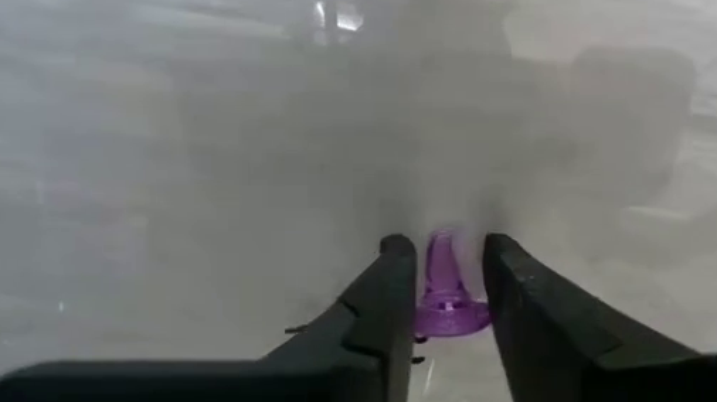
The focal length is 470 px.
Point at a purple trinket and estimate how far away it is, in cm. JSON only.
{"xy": [444, 299], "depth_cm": 11.3}
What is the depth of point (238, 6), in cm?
8.7
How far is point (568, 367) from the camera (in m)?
0.066
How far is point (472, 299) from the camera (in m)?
0.119
